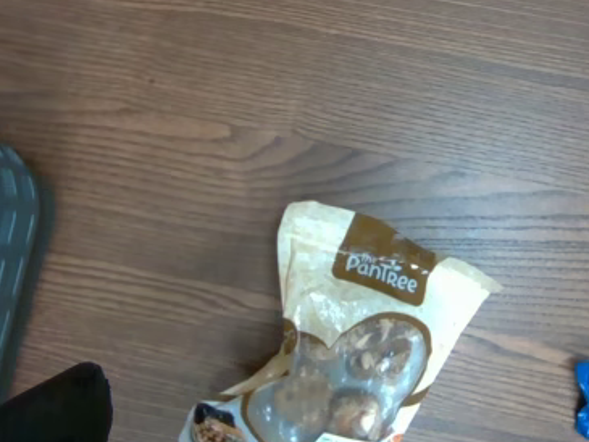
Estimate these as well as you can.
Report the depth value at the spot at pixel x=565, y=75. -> 389 mm
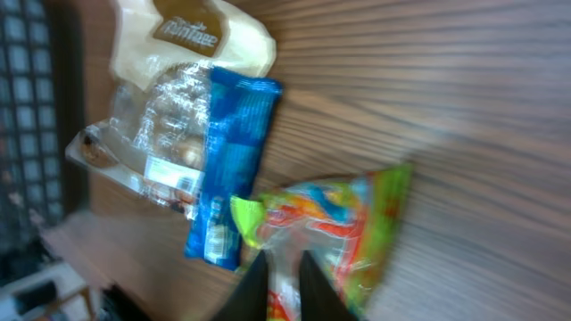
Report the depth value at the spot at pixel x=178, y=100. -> 249 mm
